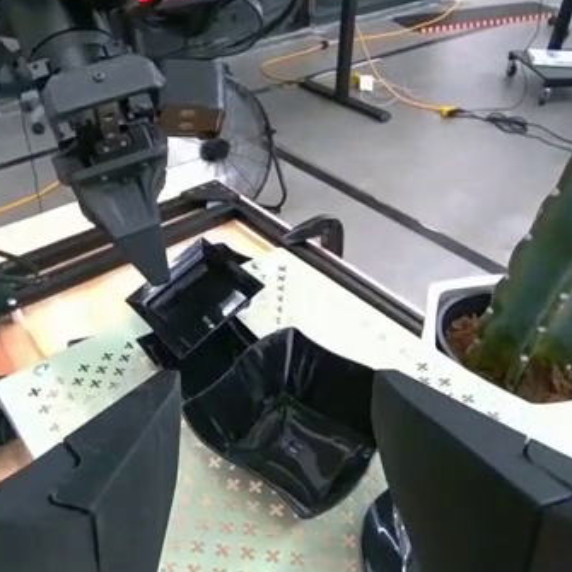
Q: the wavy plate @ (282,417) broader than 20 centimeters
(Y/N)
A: N
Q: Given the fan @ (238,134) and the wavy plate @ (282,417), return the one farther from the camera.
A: the fan
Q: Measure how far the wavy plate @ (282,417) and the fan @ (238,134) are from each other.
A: 193.8 centimeters
